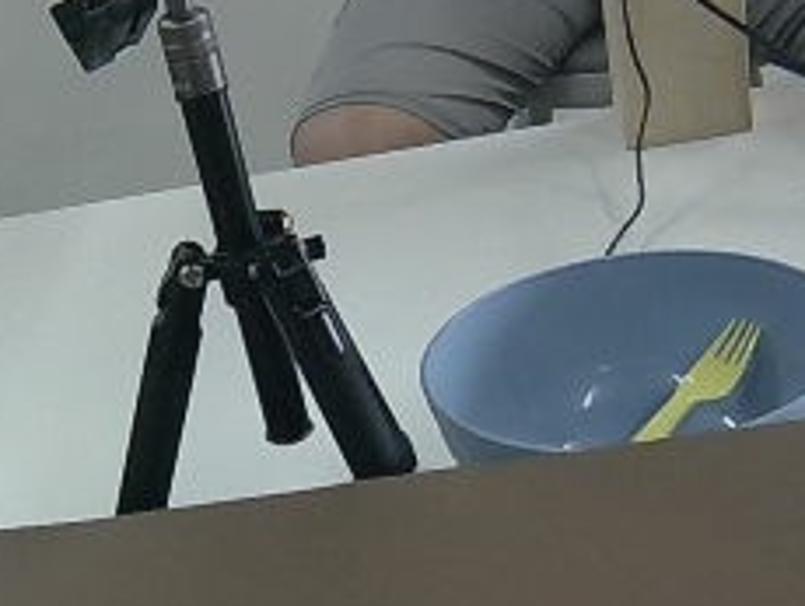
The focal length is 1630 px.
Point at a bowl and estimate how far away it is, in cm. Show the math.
Position in the image: (558, 362)
Endpoints: (624, 258), (647, 414)
Size in pixels = √((647 - 624)² + (414 - 258)²) = 158 px
Actual size ≈ 8.1 cm
Distance = focal length · actual size / size in pixels = 1630 · 8.1 / 158 = 83.6 cm
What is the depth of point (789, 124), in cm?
117.6
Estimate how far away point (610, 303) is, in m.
0.816
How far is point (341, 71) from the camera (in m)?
1.377
